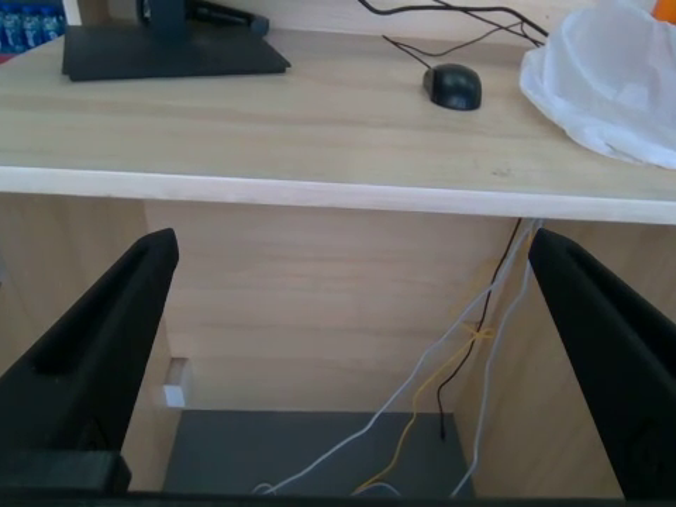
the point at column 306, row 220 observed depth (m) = 0.877
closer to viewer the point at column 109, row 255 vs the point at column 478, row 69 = point at column 478, row 69
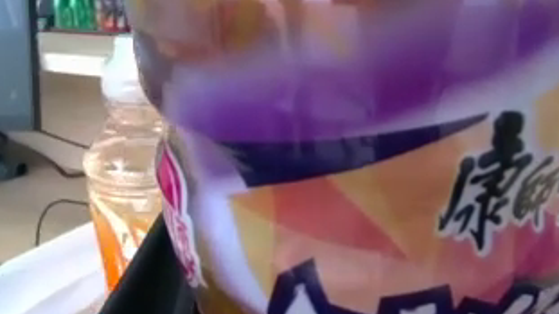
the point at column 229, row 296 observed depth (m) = 0.073
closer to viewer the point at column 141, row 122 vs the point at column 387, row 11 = point at column 387, row 11
